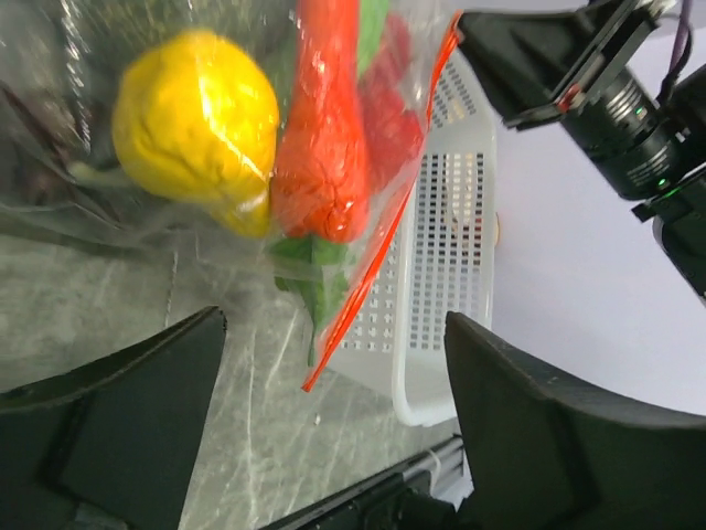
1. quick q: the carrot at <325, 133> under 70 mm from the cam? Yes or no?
No.
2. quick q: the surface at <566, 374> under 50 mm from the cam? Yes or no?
No.
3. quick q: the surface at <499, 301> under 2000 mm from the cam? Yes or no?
Yes.
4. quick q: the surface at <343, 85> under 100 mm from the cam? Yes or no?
No.
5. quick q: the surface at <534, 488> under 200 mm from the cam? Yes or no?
Yes.
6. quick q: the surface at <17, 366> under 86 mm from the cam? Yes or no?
No.
